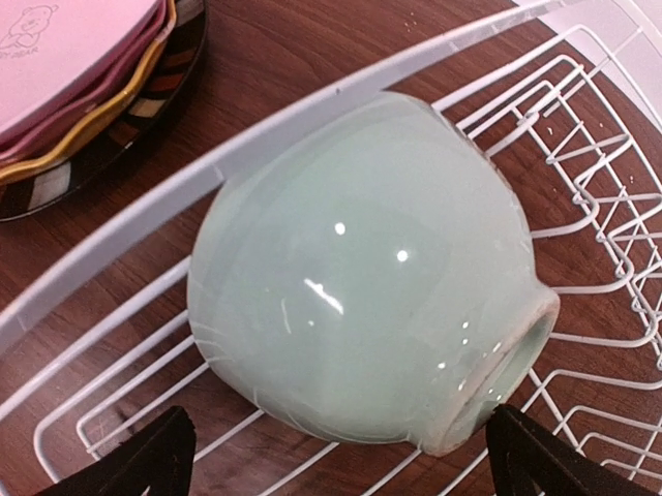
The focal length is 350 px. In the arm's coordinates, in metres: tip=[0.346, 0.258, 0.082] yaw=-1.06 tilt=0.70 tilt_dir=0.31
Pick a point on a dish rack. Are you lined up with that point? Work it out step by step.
Dish rack: at (528, 98)
Where the gripper would land, going straight down: (341, 433)
Offset right in the picture ≈ 0.169 m
Offset up in the picture ≈ 0.203 m
Picture right, in the arm's axes = (cos(yaw), sin(yaw)) = (cos(-1.06), sin(-1.06)) = (0.489, -0.872)
Picture up, in the arm's axes = (-sin(yaw), cos(yaw)) = (0.872, 0.489)
Move = offset right · picture right + offset up · picture up = 0.169 · (0.489, -0.872) + 0.203 · (0.872, 0.489) = (0.260, -0.048) m
New position = tip + move = (0.346, 0.258) + (0.260, -0.048) = (0.606, 0.210) m
Distance to move = √(0.260² + (-0.048)²) = 0.264 m
Lined up (within 0.02 m)? 0.264 ≥ 0.02, so no
